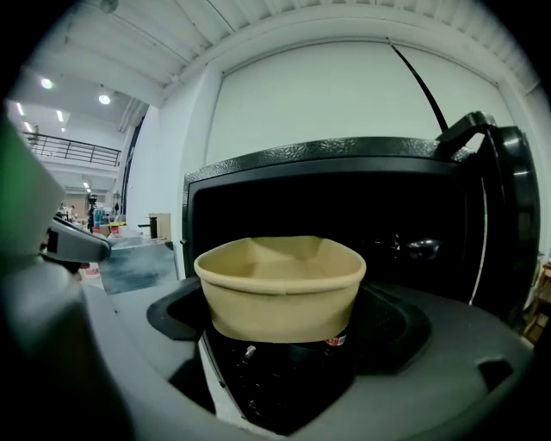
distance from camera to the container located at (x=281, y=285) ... 5.9 centimeters.
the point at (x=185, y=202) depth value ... 18.1 centimeters.
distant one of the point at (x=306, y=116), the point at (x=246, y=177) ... The point at (x=306, y=116).
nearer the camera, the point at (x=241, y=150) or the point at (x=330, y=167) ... The point at (x=330, y=167).
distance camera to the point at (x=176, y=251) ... 78.1 centimeters.
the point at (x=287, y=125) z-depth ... 70.4 centimeters.
